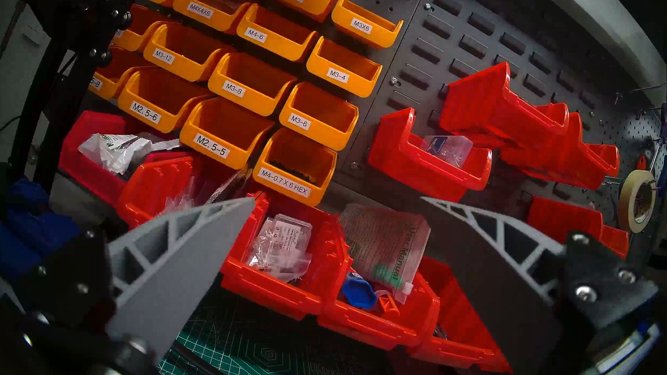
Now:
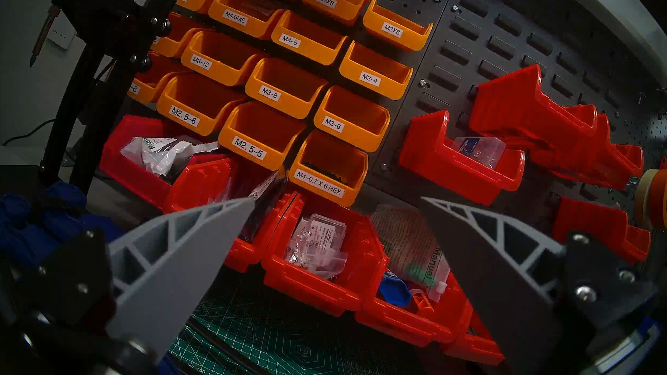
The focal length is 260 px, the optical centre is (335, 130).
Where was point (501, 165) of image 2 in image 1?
[468, 164]
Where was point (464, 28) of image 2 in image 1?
[436, 26]
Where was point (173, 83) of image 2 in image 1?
[135, 77]
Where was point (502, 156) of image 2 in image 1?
[469, 154]
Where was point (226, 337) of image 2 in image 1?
[187, 340]
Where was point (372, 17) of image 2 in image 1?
[341, 12]
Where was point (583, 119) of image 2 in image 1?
[553, 118]
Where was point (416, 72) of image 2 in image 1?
[387, 70]
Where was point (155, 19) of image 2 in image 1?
[115, 12]
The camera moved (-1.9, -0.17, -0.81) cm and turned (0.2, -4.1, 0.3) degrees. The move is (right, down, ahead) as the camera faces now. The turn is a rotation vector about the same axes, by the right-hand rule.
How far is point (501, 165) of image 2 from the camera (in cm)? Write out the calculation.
In image 1: (468, 164)
Lens distortion: too large to triangulate
Depth by eye ≈ 28.0 cm
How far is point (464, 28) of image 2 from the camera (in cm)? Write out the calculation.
In image 1: (436, 26)
Lens distortion: small
Corrected for the turn = (436, 26) rotated by (-0.2, 4.1, -0.3) degrees = (457, 23)
Parallax in x = 457 - 464 = -7 px, too small to triangulate
Depth by eye ≈ 43.0 cm
